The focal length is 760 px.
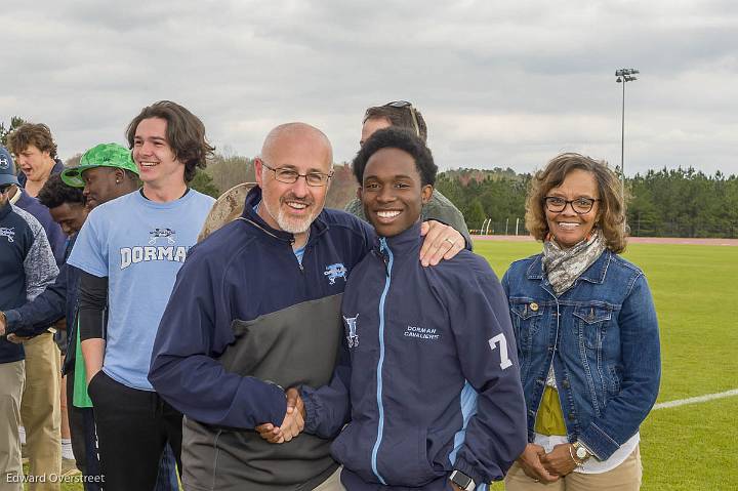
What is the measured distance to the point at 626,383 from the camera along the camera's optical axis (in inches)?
123

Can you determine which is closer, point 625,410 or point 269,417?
point 269,417

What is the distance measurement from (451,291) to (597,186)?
117 cm

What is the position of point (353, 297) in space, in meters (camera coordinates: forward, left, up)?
(2.59, 0.05, -0.18)

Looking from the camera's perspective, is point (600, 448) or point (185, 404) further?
point (600, 448)

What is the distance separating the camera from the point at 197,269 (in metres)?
2.53

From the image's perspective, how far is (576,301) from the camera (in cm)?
319

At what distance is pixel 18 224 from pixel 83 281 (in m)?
1.40

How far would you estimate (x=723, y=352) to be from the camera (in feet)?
37.1

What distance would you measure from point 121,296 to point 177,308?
1129 millimetres

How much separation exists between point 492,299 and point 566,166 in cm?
113

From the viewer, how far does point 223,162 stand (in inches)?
2667

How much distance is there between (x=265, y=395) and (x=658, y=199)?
82.0 m

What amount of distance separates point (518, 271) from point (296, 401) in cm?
139

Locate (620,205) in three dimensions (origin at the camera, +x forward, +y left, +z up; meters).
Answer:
(3.29, -1.09, 0.17)

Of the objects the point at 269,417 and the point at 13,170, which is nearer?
the point at 269,417

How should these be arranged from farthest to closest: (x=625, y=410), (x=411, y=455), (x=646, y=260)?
(x=646, y=260) > (x=625, y=410) > (x=411, y=455)

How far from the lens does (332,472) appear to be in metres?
2.75

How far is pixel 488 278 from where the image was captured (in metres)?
2.44

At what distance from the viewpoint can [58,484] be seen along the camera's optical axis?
512 centimetres

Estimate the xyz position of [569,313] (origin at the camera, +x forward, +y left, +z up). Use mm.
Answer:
(3207, -844, -285)

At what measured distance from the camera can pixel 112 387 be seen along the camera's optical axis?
344 centimetres

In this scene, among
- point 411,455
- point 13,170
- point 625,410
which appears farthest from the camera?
point 13,170
